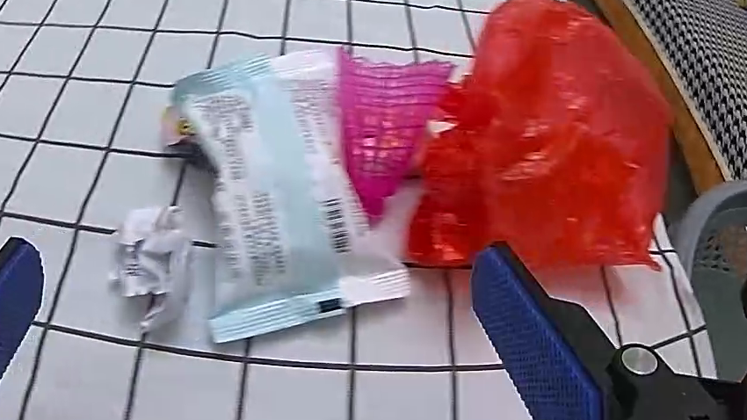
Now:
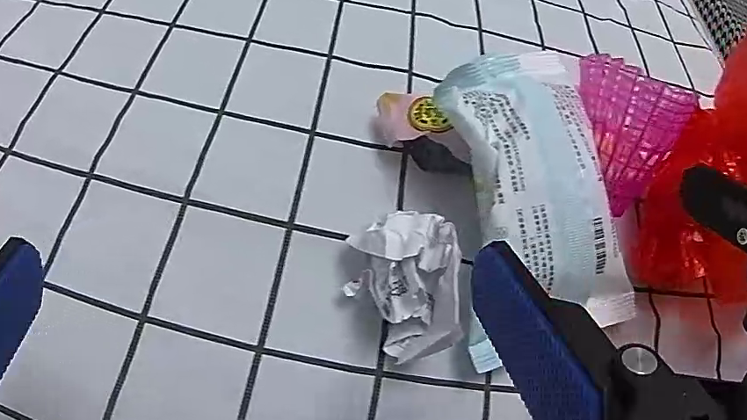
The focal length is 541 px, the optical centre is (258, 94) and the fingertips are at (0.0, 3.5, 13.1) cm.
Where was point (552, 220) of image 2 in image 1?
[277, 203]
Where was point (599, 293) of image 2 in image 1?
[353, 271]
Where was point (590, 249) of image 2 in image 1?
[323, 228]
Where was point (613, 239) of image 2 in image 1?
[357, 218]
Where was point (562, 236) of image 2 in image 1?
[291, 218]
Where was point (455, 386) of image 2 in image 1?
[211, 357]
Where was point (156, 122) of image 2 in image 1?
out of view
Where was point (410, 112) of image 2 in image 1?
[178, 121]
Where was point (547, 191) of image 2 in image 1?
[271, 176]
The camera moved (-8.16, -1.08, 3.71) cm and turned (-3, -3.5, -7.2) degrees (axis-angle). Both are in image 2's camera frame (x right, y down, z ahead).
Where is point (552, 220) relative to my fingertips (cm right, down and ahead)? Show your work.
In image 1: (277, 203)
Lens distortion: too large to triangulate
Depth by eye ~ 15.3 cm
Right of the camera ~ 9.5 cm
Down from the camera ~ 4.1 cm
From the fingertips = (right, down, depth) - fingertips = (9.5, 4.1, 15.3) - (0.0, 3.5, 13.1) = (9.5, 0.6, 2.2) cm
If I closed now, would that point be between the fingertips? no
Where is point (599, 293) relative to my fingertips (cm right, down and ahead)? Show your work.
In image 1: (353, 271)
Lens distortion: too large to triangulate
Depth by eye ~ 15.3 cm
Right of the camera ~ 12.0 cm
Down from the camera ~ 7.0 cm
From the fingertips = (right, down, depth) - fingertips = (12.0, 7.0, 15.3) - (0.0, 3.5, 13.1) = (12.0, 3.5, 2.2) cm
If I closed now, would that point be between the fingertips? no
